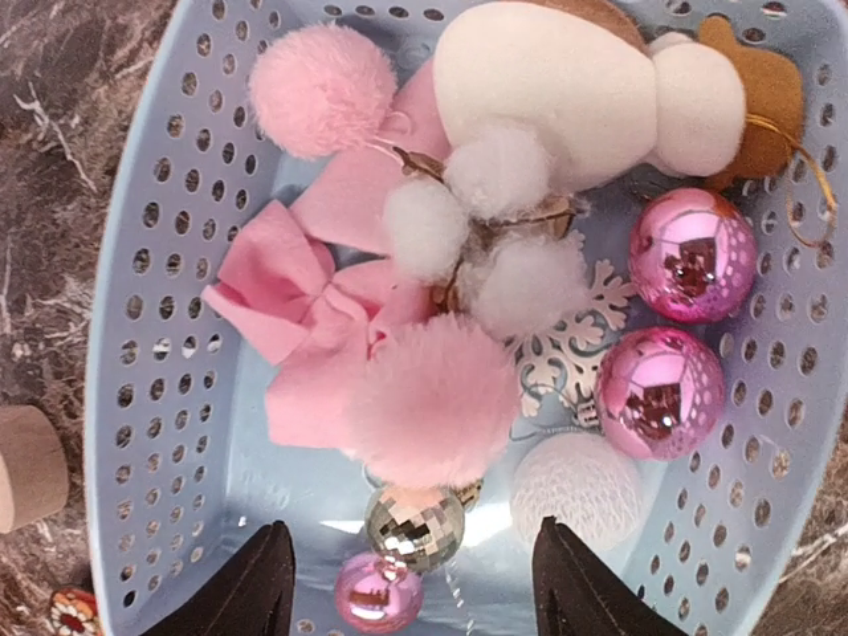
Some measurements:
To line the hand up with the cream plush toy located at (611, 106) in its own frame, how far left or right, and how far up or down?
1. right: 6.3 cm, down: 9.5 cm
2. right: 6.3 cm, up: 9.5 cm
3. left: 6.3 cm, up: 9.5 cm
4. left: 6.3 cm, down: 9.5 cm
2. right: 6.3 cm, up: 9.5 cm
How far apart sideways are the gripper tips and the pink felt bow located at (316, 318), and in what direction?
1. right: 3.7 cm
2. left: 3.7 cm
2. left: 3.7 cm
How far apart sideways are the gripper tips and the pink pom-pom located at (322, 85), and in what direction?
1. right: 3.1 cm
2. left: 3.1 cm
2. left: 3.1 cm
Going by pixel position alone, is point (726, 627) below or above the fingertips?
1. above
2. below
2. below
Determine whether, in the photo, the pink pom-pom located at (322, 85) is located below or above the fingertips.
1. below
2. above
2. above
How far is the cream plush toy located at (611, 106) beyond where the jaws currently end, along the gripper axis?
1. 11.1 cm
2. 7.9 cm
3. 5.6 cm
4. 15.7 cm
2. 7.9 cm
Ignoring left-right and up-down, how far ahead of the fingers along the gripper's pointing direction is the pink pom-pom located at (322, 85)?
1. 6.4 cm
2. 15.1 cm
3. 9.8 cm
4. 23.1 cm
3. 9.8 cm
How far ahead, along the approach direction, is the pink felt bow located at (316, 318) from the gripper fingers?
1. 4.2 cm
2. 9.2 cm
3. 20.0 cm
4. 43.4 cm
2. 9.2 cm
